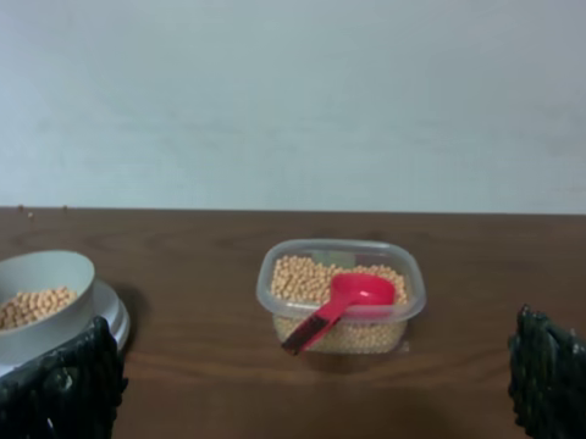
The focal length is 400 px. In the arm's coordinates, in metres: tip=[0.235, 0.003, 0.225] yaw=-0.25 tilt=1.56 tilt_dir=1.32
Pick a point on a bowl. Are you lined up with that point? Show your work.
Bowl: at (36, 272)
Going straight down, the gripper lands: below the image
Error right in the image ≈ -0.275 m
Error up in the image ≈ 0.259 m
Image right, in the arm's axes = (cos(yaw), sin(yaw)) = (cos(-0.25), sin(-0.25)) = (0.969, -0.247)
Image up, in the arm's axes = (-sin(yaw), cos(yaw)) = (0.247, 0.969)
Move = error right × image right + error up × image up = -0.275 × (0.969, -0.247) + 0.259 × (0.247, 0.969) = (-0.203, 0.319) m
Target = tip + move = (0.235, 0.003) + (-0.203, 0.319) = (0.032, 0.322) m
Length of the move = √((-0.203)² + 0.319²) = 0.378 m
Lined up (within 0.02 m)? 0.378 ≥ 0.02, so no
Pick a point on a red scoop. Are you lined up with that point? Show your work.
Red scoop: at (358, 288)
Going straight down, the gripper lands: below the image
Error right in the image ≈ 0.047 m
Error up in the image ≈ 0.252 m
Image right, in the arm's axes = (cos(yaw), sin(yaw)) = (cos(-0.25), sin(-0.25)) = (0.969, -0.247)
Image up, in the arm's axes = (-sin(yaw), cos(yaw)) = (0.247, 0.969)
Move = error right × image right + error up × image up = 0.047 × (0.969, -0.247) + 0.252 × (0.247, 0.969) = (0.108, 0.233) m
Target = tip + move = (0.235, 0.003) + (0.108, 0.233) = (0.343, 0.236) m
Length of the move = √(0.108² + 0.233²) = 0.257 m
Lined up (within 0.02 m)? 0.257 ≥ 0.02, so no
